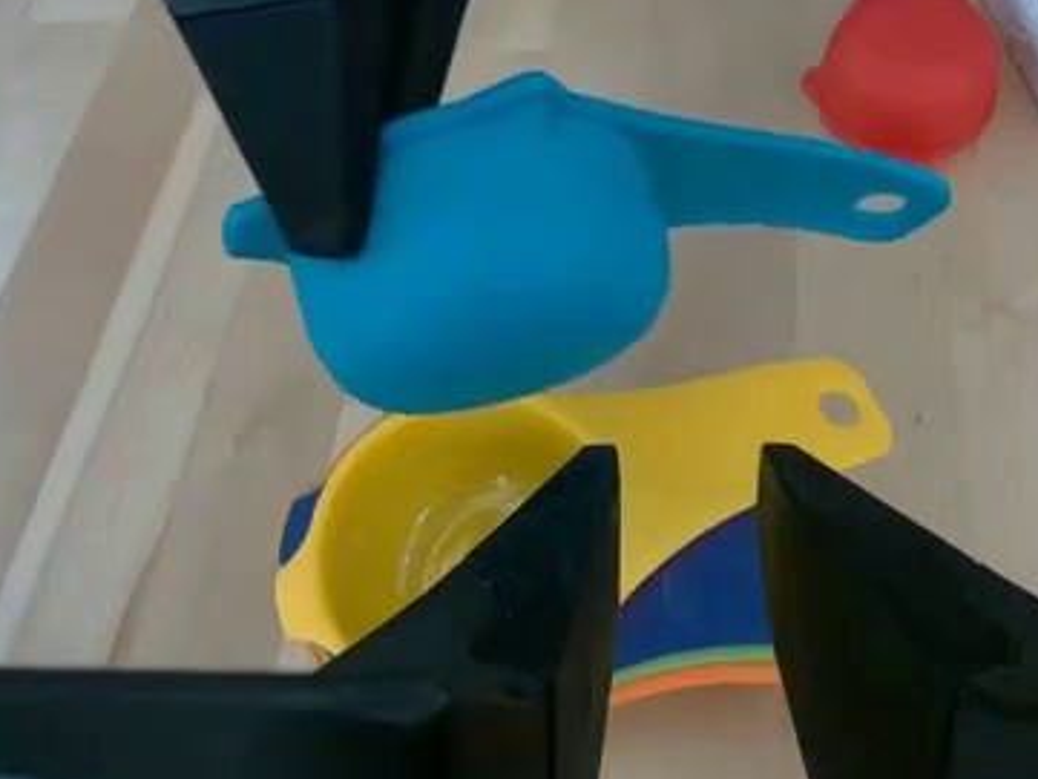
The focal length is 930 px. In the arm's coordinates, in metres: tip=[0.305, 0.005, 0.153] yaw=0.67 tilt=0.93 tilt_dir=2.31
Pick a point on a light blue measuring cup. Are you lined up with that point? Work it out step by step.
Light blue measuring cup: at (490, 248)
Going straight down, the gripper lands at: (694, 672)
Gap right in the picture ≈ -0.026 m
Gap up in the picture ≈ 0.038 m
Picture right, in the arm's axes = (cos(yaw), sin(yaw)) = (cos(0.67), sin(0.67)) = (0.784, 0.621)
Picture up, in the arm's axes = (-sin(yaw), cos(yaw)) = (-0.621, 0.784)
Move = gap right * picture right + gap up * picture up = -0.026 * (0.784, 0.621) + 0.038 * (-0.621, 0.784) = (-0.044, 0.014) m
Goal = tip + move = (0.305, 0.005) + (-0.044, 0.014) = (0.261, 0.019) m
Distance to move = sqrt((-0.044)^2 + 0.014^2) = 0.046 m
Lined up (within 0.02 m)? 0.046 >= 0.02, so no
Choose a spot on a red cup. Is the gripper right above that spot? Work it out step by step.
Red cup: at (907, 50)
Going straight down, the gripper lands at: (694, 672)
Gap right in the picture ≈ 0.082 m
Gap up in the picture ≈ 0.195 m
Picture right, in the arm's axes = (cos(yaw), sin(yaw)) = (cos(0.67), sin(0.67)) = (0.784, 0.621)
Picture up, in the arm's axes = (-sin(yaw), cos(yaw)) = (-0.621, 0.784)
Move = gap right * picture right + gap up * picture up = 0.082 * (0.784, 0.621) + 0.195 * (-0.621, 0.784) = (-0.057, 0.204) m
Goal = tip + move = (0.305, 0.005) + (-0.057, 0.204) = (0.248, 0.209) m
Distance to move = sqrt((-0.057)^2 + 0.204^2) = 0.212 m
Lined up (within 0.02 m)? 0.212 >= 0.02, so no
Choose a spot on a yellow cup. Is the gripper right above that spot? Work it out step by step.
Yellow cup: at (424, 521)
Going straight down, the gripper lands at: (694, 672)
Gap right in the picture ≈ -0.064 m
Gap up in the picture ≈ 0.039 m
Picture right, in the arm's axes = (cos(yaw), sin(yaw)) = (cos(0.67), sin(0.67)) = (0.784, 0.621)
Picture up, in the arm's axes = (-sin(yaw), cos(yaw)) = (-0.621, 0.784)
Move = gap right * picture right + gap up * picture up = -0.064 * (0.784, 0.621) + 0.039 * (-0.621, 0.784) = (-0.074, -0.009) m
Goal = tip + move = (0.305, 0.005) + (-0.074, -0.009) = (0.231, -0.004) m
Distance to move = sqrt((-0.074)^2 + (-0.009)^2) = 0.075 m
Lined up (within 0.02 m)? 0.075 >= 0.02, so no
